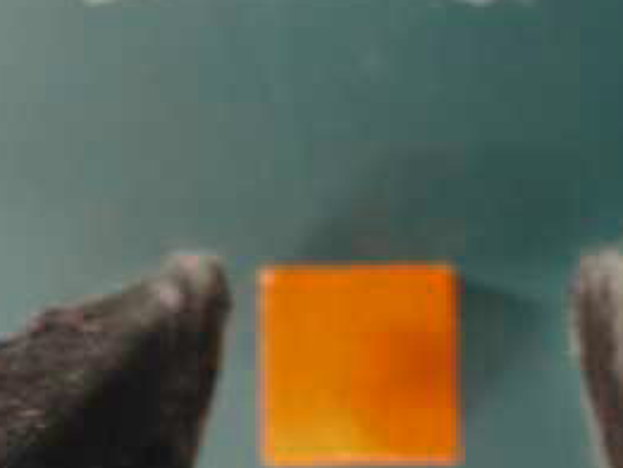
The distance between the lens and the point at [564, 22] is 0.228 meters.
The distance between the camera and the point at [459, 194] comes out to 0.227 meters.
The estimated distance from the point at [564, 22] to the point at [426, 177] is 0.031 meters.
